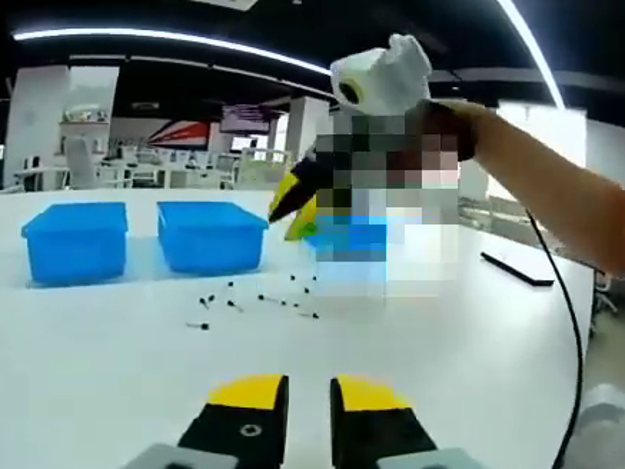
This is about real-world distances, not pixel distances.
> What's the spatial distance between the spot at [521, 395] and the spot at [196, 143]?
About 533.8 centimeters.
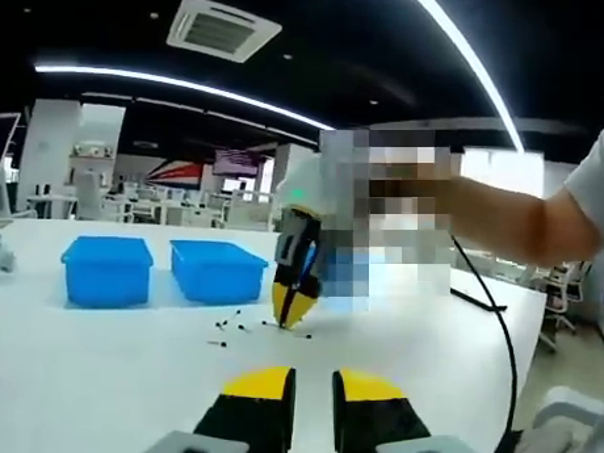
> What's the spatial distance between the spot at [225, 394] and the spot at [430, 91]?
About 387.4 centimeters.
